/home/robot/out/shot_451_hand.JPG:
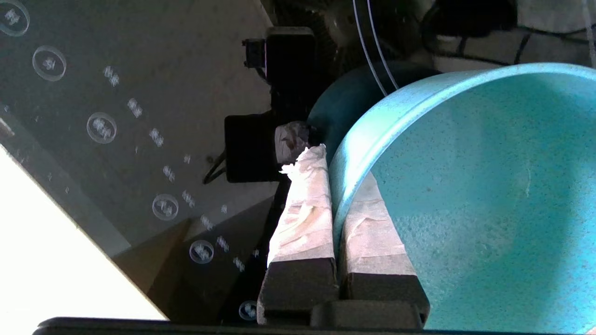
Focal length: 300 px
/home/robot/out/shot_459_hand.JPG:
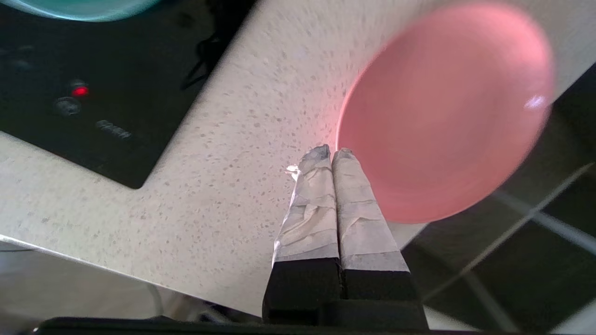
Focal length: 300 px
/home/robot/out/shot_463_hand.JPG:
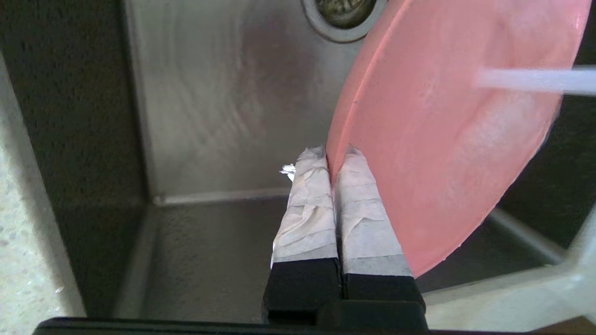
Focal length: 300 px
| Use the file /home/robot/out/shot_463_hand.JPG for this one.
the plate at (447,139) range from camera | 7.0 in |
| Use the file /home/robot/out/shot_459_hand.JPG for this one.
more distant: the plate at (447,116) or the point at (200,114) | the plate at (447,116) |
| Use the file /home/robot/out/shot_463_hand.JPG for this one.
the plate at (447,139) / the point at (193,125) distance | 11.3 in |
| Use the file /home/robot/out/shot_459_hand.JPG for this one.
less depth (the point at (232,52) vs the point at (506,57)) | the point at (232,52) |
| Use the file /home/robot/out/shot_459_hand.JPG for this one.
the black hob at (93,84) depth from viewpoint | 8.4 in |
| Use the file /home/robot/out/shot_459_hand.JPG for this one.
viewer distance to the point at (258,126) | 10.1 in |
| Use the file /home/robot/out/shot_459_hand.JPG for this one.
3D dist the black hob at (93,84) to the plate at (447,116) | 11.7 in |
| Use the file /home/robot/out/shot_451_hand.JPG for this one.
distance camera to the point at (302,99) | 5.8 in |
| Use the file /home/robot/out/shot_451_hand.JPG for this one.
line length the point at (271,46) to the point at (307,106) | 1.3 in |
